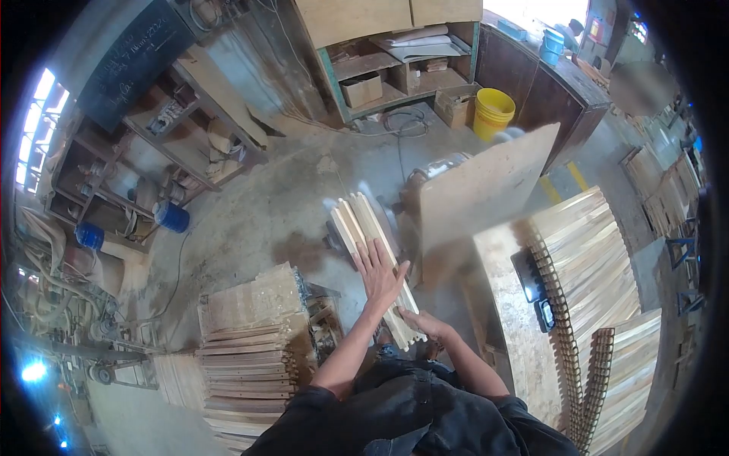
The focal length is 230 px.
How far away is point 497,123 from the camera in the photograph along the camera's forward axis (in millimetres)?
1475

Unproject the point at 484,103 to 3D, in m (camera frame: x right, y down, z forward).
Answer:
(1.019, -1.093, 1.433)

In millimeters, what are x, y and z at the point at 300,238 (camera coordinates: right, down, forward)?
(-423, -13, 1709)

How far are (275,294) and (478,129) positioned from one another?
1.912 meters

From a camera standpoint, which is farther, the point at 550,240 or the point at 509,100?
the point at 509,100

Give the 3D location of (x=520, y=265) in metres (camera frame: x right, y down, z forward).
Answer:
(0.505, 0.078, 0.596)

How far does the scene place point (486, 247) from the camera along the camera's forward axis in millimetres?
628

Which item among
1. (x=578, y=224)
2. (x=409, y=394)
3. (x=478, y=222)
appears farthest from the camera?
(x=478, y=222)

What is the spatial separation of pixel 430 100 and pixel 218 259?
2.505 metres

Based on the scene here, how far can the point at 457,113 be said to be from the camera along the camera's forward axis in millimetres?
1611

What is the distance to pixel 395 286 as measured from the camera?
549 millimetres

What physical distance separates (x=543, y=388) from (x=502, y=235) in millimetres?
551

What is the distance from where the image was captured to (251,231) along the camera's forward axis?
1866 mm

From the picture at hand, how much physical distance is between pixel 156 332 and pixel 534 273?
3436 mm

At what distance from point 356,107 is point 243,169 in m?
1.244

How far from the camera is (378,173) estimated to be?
1.764m

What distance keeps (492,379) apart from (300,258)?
1.472 m

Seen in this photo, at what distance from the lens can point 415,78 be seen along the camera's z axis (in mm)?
1618

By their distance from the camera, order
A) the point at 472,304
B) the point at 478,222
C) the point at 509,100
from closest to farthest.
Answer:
the point at 478,222 → the point at 472,304 → the point at 509,100

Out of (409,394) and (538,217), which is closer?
(409,394)

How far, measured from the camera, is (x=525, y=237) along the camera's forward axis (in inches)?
23.66

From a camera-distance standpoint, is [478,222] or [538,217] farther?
[478,222]

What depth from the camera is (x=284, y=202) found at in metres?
1.857
